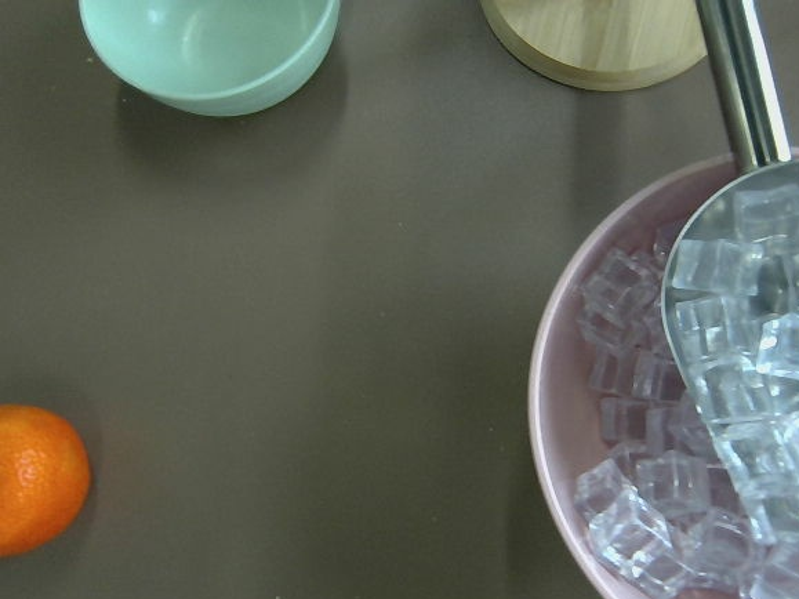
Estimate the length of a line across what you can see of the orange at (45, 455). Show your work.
Actual size ≈ 6.3 cm
Edges: (45, 410), (45, 541)
Size in pixels = 541 - 410 = 131 px
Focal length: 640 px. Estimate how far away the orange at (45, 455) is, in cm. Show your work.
Depth = focal length * actual size / size in pixels = 640 * 6.3 / 131 = 30.8 cm
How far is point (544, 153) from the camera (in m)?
0.356
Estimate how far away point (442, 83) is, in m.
0.367
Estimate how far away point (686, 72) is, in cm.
36.0
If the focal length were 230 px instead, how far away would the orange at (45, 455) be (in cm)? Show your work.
Depth = focal length * actual size / size in pixels = 230 * 6.3 / 131 = 11.1 cm
